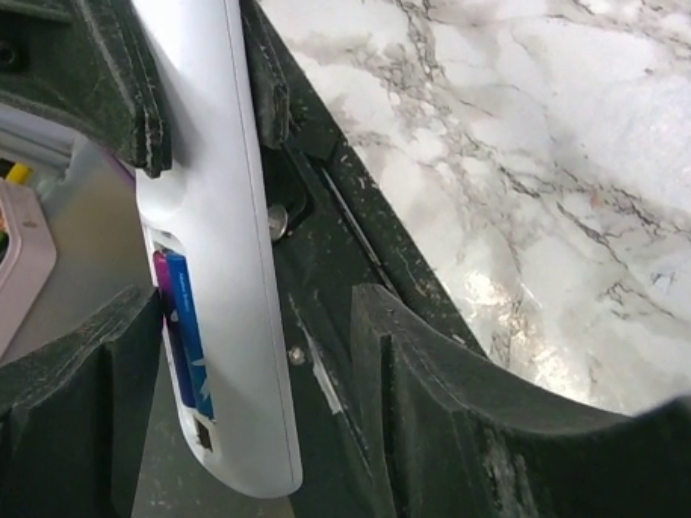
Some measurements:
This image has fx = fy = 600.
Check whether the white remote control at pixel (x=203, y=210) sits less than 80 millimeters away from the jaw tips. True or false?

true

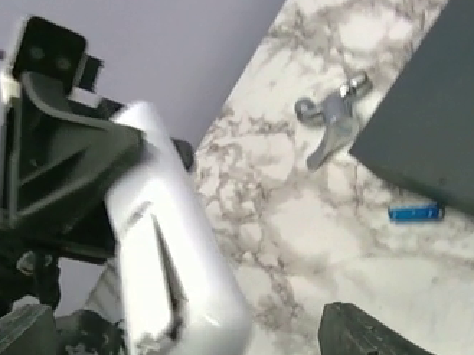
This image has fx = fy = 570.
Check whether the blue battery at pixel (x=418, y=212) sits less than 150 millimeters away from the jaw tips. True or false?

false

